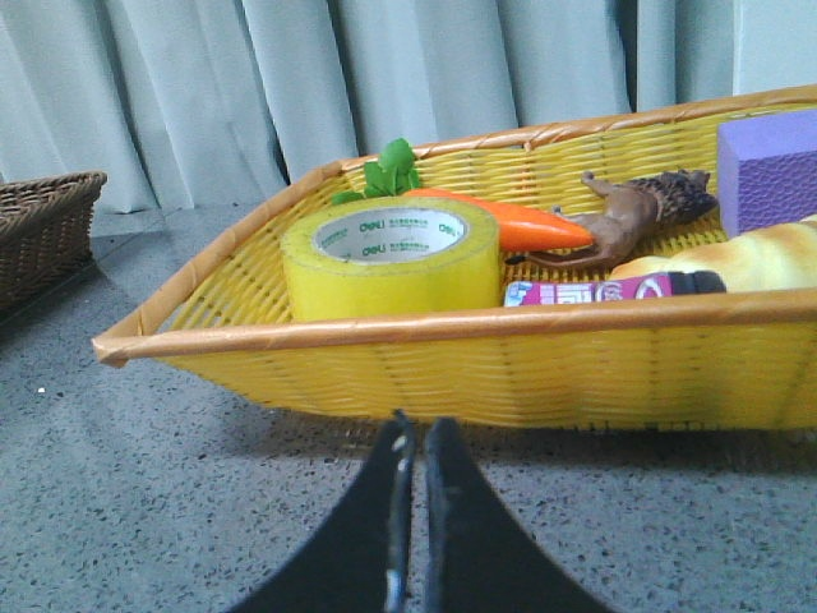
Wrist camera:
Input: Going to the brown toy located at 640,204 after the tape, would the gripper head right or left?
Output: right
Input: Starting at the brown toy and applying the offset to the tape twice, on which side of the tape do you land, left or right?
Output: left
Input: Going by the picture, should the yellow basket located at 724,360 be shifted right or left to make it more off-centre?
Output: right
